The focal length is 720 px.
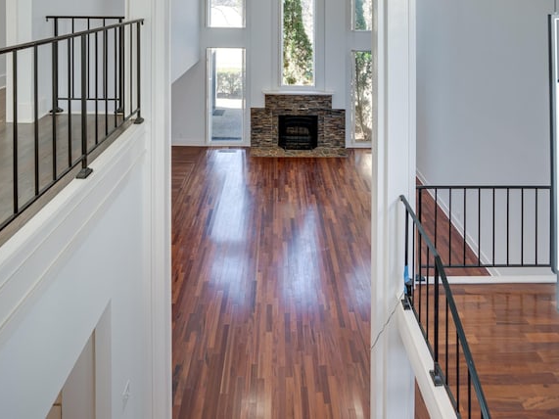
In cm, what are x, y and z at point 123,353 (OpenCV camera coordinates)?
(-102, 95, 473)

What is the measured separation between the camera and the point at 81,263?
140 inches

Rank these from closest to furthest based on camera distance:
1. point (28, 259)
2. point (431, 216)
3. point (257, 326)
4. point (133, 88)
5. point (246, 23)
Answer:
point (28, 259)
point (133, 88)
point (257, 326)
point (431, 216)
point (246, 23)

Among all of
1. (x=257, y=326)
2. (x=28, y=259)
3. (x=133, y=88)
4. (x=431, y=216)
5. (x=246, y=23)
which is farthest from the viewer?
(x=246, y=23)

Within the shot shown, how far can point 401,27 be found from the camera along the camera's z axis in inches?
190

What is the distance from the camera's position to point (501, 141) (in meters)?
8.59

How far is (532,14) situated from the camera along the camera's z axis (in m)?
7.40

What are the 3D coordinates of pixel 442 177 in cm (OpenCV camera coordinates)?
(277, -54, 1211)

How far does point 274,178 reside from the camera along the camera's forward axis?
14.4m

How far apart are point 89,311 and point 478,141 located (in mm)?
7133

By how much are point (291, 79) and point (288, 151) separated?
1729 millimetres

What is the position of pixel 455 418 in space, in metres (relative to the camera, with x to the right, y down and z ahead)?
(0.86, 1.03, 3.50)

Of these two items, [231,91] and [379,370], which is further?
[231,91]

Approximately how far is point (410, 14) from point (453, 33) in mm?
6847

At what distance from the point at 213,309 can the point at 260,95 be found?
9.50 m

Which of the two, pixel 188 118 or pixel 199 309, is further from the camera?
pixel 188 118

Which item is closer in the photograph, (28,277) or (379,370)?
(28,277)

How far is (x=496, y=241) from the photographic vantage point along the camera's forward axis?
873 cm

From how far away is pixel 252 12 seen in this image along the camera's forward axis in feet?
55.1

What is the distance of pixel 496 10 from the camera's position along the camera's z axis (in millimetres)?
8749

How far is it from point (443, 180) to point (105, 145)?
8.74 m

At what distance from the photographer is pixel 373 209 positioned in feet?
16.5

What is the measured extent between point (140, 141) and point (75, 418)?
1846 millimetres
